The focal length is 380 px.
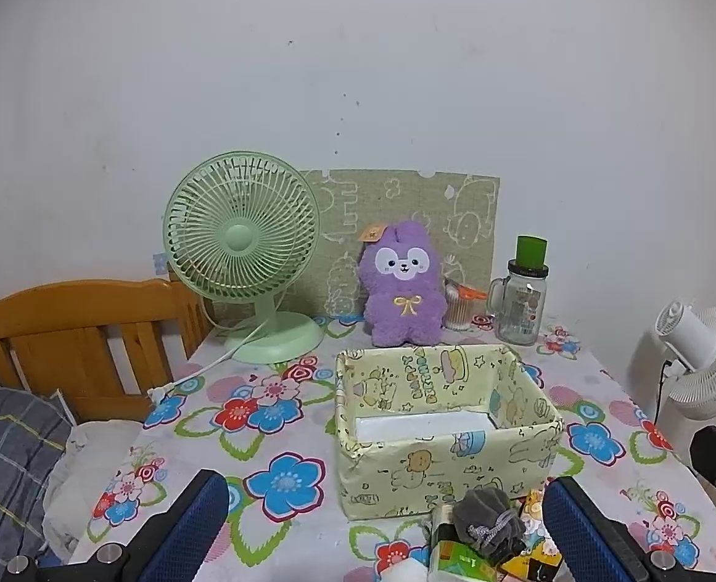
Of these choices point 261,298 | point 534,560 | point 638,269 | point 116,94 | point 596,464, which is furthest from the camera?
point 638,269

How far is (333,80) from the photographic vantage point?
61.0cm

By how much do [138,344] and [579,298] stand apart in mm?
978

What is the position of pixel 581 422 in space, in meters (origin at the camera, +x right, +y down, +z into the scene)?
(0.292, 0.160, 0.410)

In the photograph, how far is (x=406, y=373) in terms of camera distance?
40.9 centimetres

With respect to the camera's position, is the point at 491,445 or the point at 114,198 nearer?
the point at 491,445

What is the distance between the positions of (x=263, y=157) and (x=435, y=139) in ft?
1.099

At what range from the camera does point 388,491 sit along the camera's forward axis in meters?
0.277

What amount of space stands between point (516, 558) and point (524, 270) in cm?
46.3

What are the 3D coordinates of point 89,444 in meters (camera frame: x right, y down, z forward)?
(-0.481, 0.239, 0.504)

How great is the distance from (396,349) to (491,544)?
9.02 inches

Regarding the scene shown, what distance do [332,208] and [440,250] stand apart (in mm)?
218

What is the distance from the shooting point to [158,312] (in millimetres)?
707

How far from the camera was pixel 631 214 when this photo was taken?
0.672 meters

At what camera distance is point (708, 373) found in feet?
1.779

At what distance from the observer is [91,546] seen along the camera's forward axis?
0.239m

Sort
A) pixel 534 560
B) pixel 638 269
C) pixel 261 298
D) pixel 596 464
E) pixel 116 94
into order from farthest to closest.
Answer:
pixel 638 269, pixel 116 94, pixel 261 298, pixel 596 464, pixel 534 560

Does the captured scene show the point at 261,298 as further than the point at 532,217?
No

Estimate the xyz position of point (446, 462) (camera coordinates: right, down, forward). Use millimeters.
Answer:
(70, 135, 272)

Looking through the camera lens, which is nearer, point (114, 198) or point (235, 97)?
point (235, 97)

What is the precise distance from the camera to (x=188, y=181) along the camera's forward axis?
1.468ft

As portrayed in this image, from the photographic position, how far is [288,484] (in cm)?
34.1

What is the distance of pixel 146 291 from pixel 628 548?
809 mm
